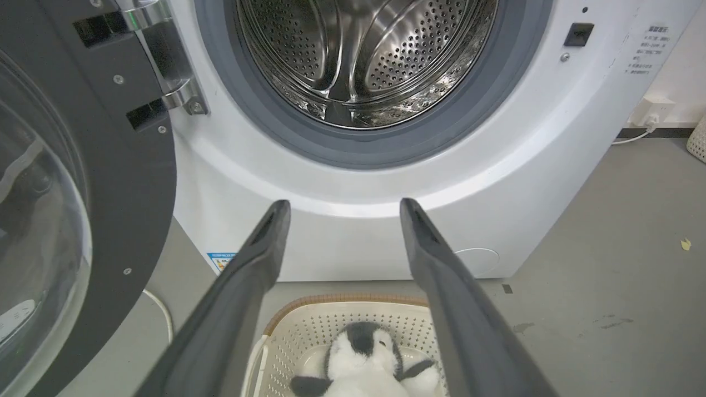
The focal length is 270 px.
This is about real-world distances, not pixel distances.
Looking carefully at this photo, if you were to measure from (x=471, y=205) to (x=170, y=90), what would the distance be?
406 mm

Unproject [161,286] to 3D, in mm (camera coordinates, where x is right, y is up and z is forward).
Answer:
(-432, -199, 601)

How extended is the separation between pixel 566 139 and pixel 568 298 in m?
0.413

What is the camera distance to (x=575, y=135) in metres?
0.316

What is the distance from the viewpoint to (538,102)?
308 millimetres

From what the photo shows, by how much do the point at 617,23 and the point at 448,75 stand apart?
17.0 centimetres

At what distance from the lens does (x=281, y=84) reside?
14.81 inches

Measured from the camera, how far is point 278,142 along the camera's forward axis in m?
0.347

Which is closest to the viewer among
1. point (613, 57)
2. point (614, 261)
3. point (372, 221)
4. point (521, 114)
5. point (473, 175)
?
point (613, 57)

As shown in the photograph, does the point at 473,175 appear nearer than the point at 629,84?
No

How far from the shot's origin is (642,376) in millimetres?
448

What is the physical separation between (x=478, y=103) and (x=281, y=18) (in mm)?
259

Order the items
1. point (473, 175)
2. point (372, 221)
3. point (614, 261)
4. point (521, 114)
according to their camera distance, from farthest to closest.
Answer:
point (614, 261) → point (372, 221) → point (473, 175) → point (521, 114)

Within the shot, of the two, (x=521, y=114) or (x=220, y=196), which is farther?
(x=220, y=196)

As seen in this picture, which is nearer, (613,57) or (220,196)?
(613,57)

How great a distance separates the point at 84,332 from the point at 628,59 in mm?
599

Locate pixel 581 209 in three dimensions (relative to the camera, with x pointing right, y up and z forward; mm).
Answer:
(611, -31, 714)

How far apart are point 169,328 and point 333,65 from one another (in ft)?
1.908

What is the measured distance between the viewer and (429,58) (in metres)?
0.349

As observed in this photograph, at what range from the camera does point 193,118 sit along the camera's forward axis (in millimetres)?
319

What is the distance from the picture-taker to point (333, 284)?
58.0cm

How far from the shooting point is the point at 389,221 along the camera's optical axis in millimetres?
428

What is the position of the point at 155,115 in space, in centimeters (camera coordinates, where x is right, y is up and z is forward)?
(-19.8, 8.3, 26.2)
